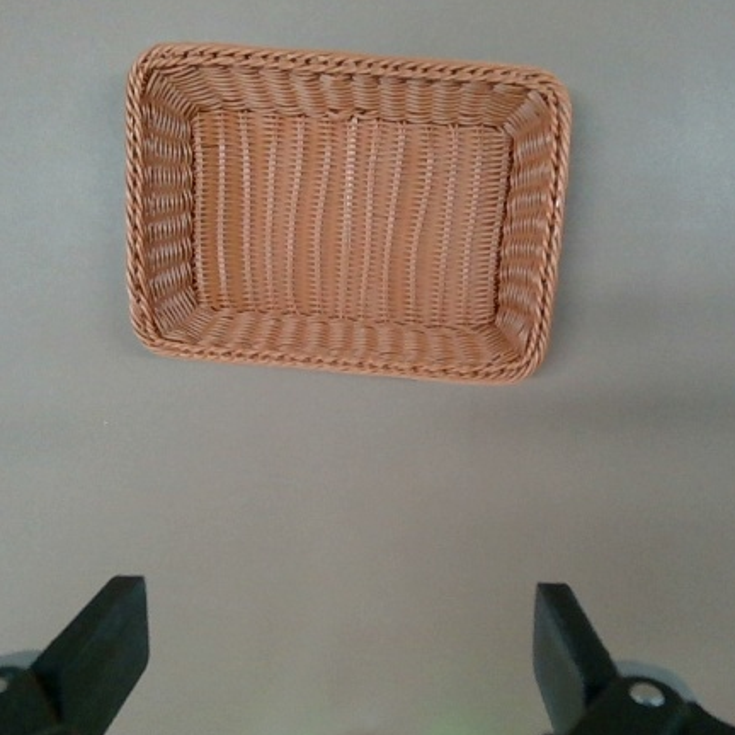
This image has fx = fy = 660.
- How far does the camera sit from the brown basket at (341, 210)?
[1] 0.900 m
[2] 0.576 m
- 2
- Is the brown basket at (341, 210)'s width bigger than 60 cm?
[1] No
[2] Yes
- 1
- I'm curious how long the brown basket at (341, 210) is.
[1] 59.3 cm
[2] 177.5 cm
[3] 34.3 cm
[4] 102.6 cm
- 3
